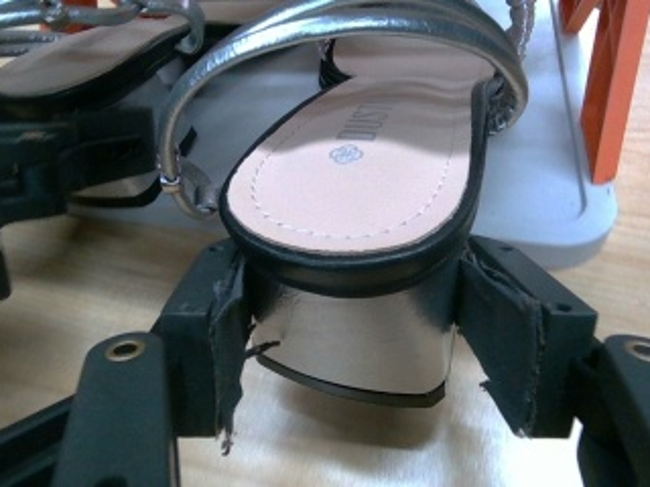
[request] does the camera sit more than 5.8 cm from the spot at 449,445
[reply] Yep.
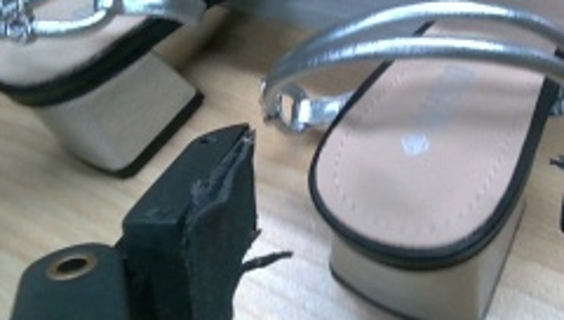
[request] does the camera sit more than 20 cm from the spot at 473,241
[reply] Nope.
